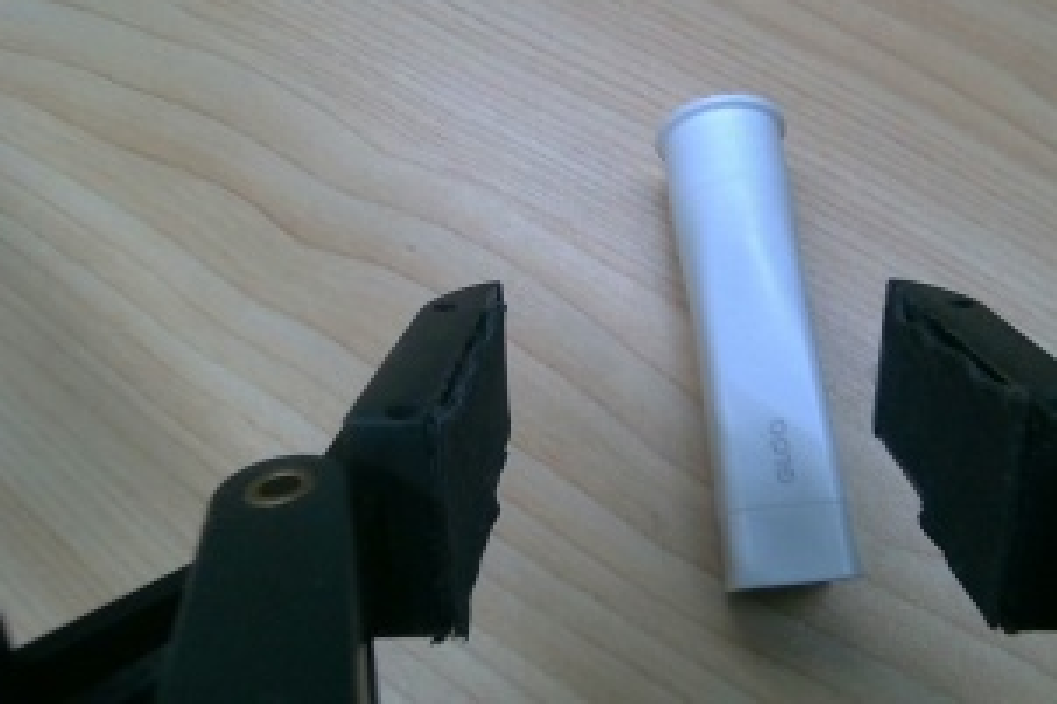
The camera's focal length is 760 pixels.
longest extent of the white tube: 88mm
width (the white tube): 20mm
